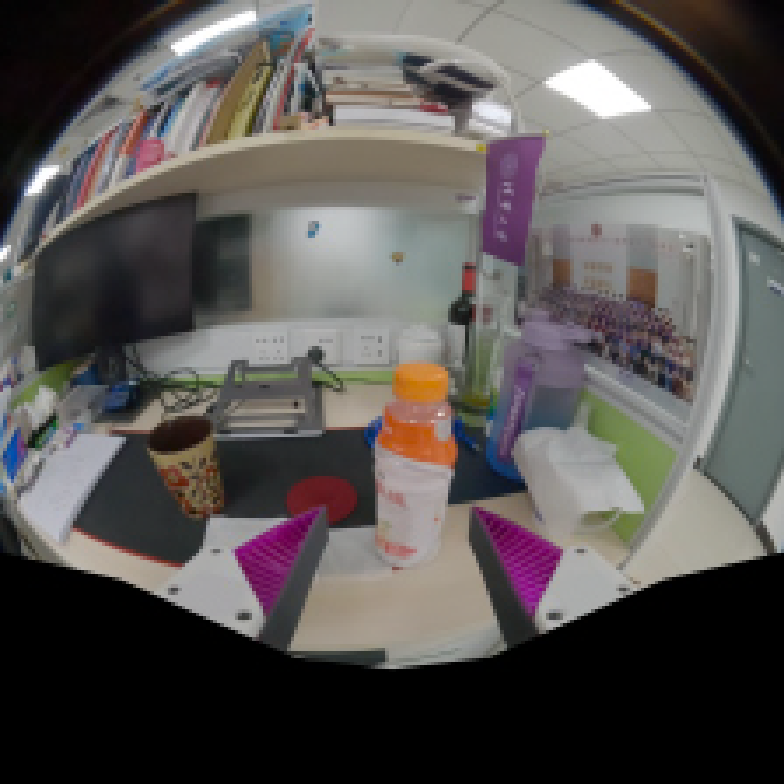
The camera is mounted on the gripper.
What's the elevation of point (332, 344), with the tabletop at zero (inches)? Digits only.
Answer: 3.6
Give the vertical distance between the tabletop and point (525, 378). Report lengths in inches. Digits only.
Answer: 6.2
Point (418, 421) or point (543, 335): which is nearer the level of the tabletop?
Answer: point (418, 421)
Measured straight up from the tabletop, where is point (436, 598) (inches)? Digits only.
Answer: 0.0
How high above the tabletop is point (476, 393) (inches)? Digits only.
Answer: 1.9
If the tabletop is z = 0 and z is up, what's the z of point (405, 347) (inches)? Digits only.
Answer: 4.1
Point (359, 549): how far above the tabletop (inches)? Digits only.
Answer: 0.0
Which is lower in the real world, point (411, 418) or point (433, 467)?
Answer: point (433, 467)
